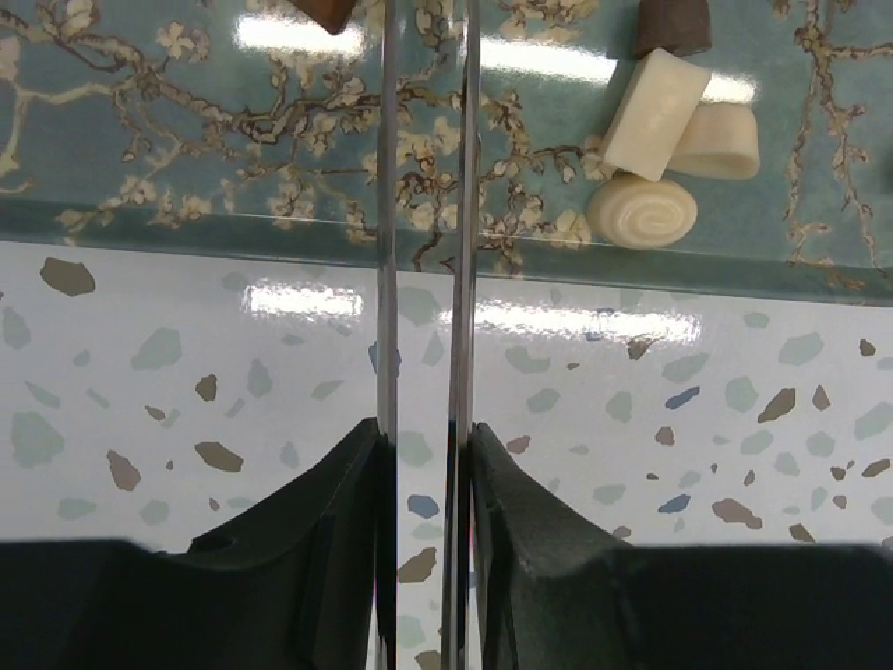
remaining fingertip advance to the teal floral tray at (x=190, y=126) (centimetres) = 9.4
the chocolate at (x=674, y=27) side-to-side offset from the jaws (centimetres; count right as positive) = +7.5
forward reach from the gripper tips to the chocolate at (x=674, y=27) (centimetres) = 9.7
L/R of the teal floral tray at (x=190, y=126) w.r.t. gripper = left
